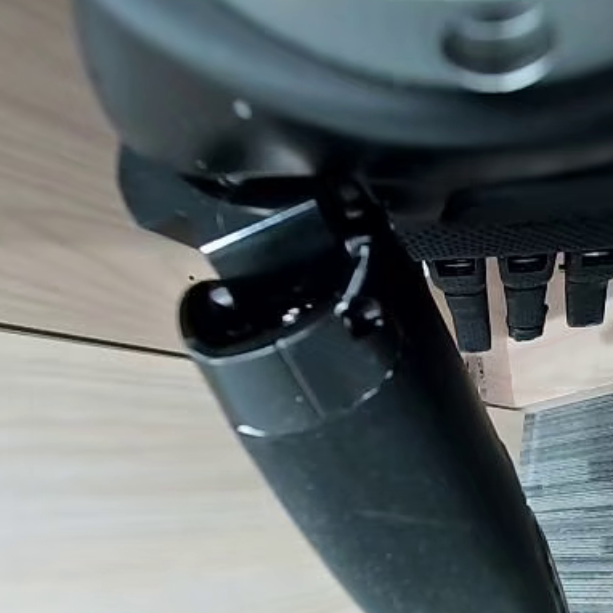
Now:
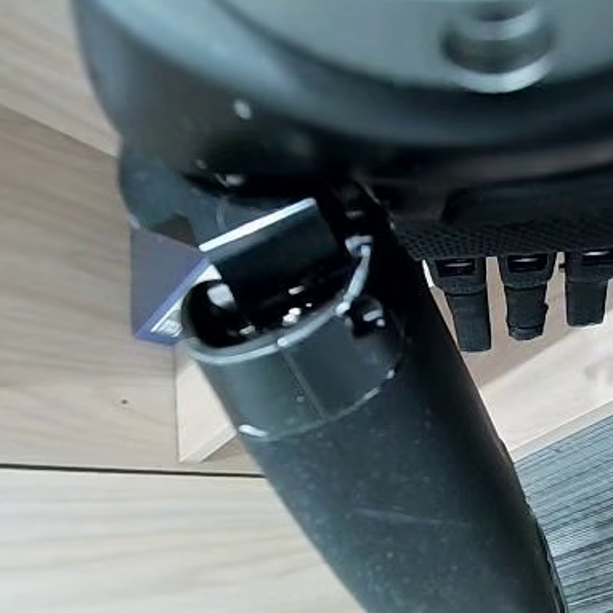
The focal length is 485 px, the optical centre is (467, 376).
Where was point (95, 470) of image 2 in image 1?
[161, 354]
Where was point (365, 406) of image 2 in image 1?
on the gripper
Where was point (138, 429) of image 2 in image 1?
hidden
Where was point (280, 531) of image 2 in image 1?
hidden
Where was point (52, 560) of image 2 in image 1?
[113, 449]
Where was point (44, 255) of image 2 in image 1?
hidden
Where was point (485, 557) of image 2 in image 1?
on the gripper
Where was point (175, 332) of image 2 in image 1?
hidden
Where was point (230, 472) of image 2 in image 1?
hidden
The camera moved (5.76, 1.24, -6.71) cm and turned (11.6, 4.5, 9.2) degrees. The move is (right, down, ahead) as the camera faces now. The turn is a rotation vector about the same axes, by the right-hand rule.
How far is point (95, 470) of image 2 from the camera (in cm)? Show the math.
Match in image 1: (161, 354)
Lens distortion: small
With the camera's turn undone = (161, 354) rotated by (-11.6, -4.5, -9.2) degrees = (106, 511)
Disparity in y = 511 - 470 = 41 px
Pixels from centre = 511 - 376 = 135 px
Depth = (focal length * move down - pixels from centre * move ahead) / disparity = (485 * 1.24 - 135 * (-6.71)) / 41 = (601.4 - (-905.85)) / 41 = 1507.25 / 41 = 36.8 cm
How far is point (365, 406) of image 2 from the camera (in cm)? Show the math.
Match in image 1: it moves with the camera, so can't triangulate
Estimated depth ~ 5.5 cm
